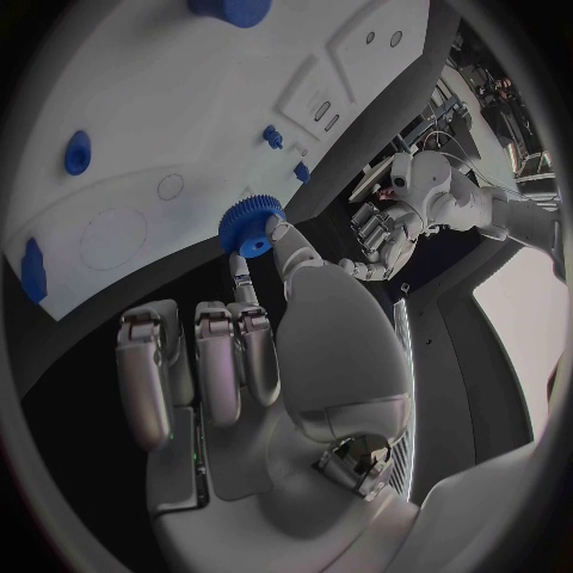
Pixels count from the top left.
Using depth, how far is point <423, 307> from point <411, 222>? (in cm) A rough figure will do. Spell it out. Answer: two hundred eighty-six centimetres
Which one is closer up, point <411, 222> or point <232, 159>? Answer: point <232, 159>
distance from camera to point <401, 257>? (in cm) A rough figure will do. Spell it out. Answer: twenty-three centimetres
Say the depth of point <158, 247>. (in cm) A rough figure will do. Spell it out. Answer: fourteen centimetres
Depth comparison between point <307, 185> and point <423, 307>: which is farther? Answer: point <423, 307>
Is the gap between the camera and point <379, 288> smaller than 140 centimetres? Reply YES or NO. Answer: NO
